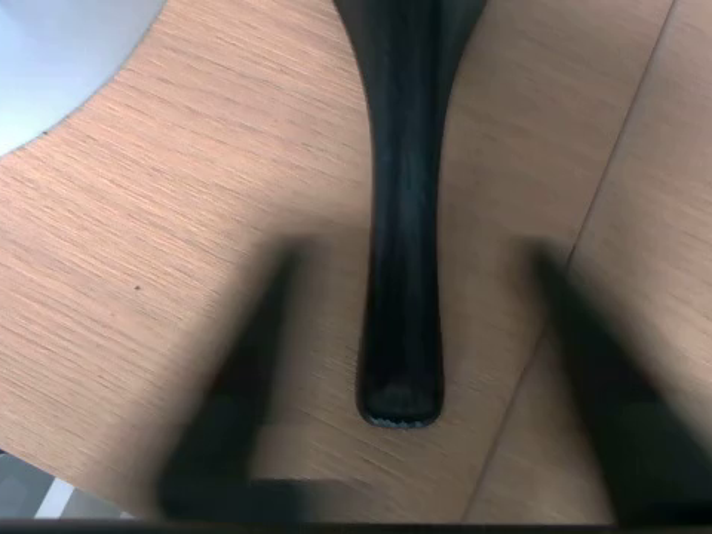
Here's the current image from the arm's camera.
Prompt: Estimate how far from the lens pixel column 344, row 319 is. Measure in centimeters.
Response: ~13.2 centimeters

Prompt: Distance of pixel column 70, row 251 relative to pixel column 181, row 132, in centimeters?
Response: ~4.6 centimeters

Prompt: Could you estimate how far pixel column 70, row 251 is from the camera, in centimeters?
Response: ~13.9 centimeters

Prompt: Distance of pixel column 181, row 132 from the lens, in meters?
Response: ~0.138 meters

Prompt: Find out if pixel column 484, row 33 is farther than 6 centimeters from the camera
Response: Yep

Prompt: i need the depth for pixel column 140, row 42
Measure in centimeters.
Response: ~13.8 centimeters

